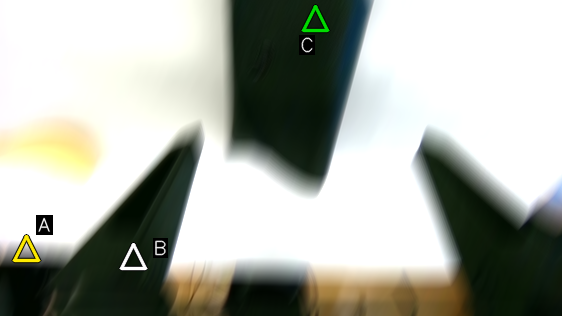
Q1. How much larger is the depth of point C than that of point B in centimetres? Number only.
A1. 5.1

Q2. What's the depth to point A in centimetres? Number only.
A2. 26.0

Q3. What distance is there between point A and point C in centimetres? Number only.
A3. 31.9

